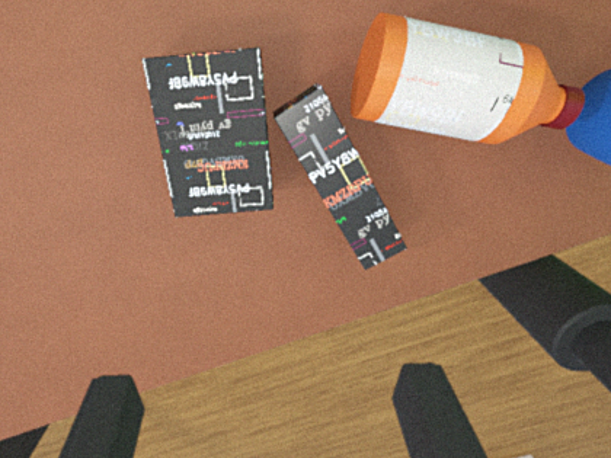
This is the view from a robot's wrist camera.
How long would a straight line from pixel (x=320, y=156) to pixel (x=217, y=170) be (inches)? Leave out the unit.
3.2

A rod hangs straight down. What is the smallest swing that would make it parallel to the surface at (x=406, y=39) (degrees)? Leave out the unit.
55

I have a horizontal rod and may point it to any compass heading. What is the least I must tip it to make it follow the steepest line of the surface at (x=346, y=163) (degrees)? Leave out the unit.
0

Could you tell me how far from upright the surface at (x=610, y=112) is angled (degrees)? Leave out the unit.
3

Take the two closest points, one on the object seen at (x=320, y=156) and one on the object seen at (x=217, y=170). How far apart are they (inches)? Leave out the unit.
0.2

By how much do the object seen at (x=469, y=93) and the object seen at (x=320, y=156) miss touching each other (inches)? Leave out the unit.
0.4

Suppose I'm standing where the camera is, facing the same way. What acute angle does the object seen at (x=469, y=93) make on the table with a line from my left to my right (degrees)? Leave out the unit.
12

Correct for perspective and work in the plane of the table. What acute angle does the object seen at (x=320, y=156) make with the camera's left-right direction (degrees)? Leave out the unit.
60

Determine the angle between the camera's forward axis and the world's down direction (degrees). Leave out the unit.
24

